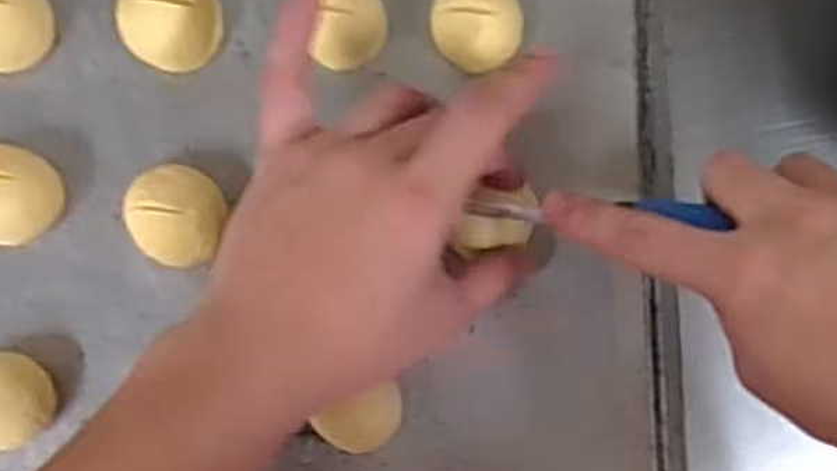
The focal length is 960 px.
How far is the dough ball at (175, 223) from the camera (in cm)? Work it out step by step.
Edge pixels: (122, 214), (228, 214)
Actual size ≈ 4.6 cm
Apparent size = 228 - 122 = 106 px
Depth = focal length * actual size / apparent size = 960 * 4.6 / 106 = 41.7 cm
